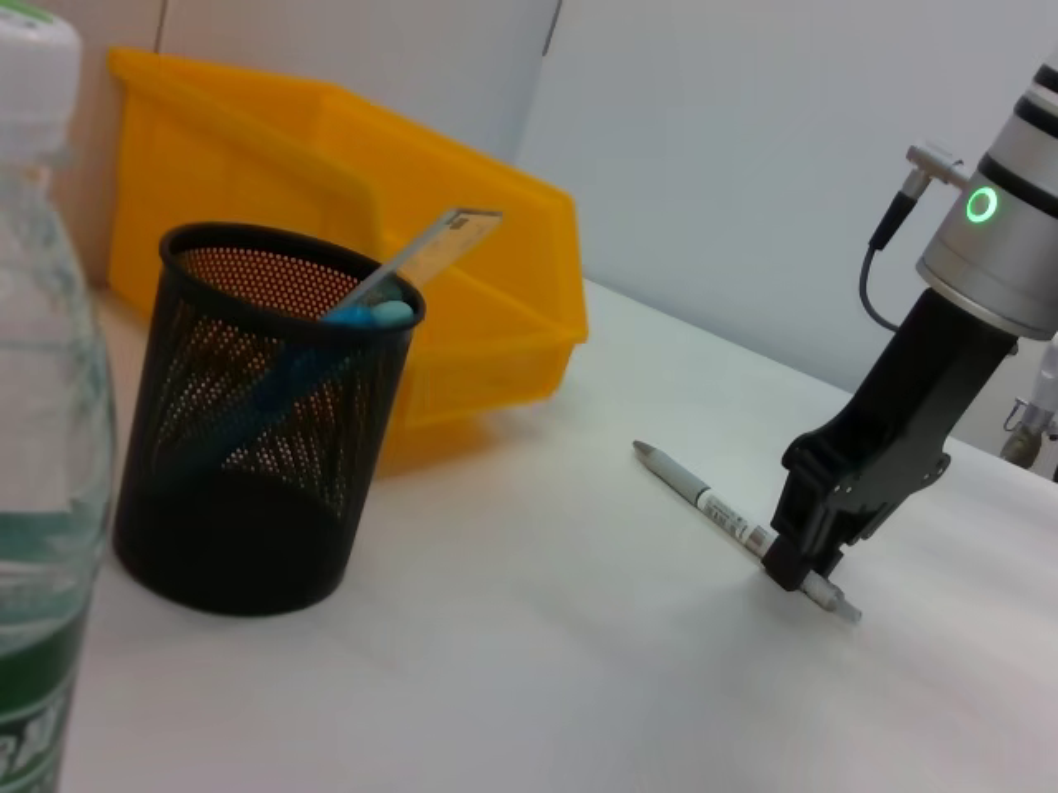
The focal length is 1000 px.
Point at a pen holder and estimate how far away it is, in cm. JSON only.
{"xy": [266, 400], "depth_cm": 29.5}
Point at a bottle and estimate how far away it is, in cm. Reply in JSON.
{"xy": [57, 397], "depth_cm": 16.0}
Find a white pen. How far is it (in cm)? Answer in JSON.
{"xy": [754, 537], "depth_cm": 47.8}
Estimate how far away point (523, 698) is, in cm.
32.8
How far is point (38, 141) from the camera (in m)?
0.146
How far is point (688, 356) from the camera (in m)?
0.747
